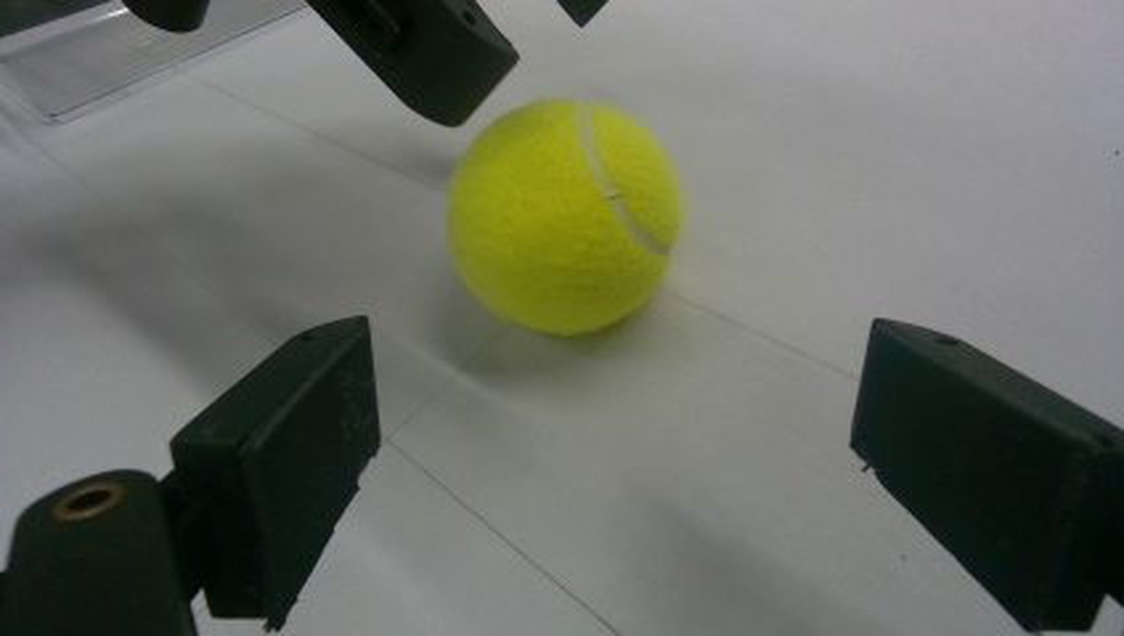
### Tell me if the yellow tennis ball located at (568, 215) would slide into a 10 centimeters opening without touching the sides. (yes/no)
yes

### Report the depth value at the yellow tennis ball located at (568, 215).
about 5.4 inches

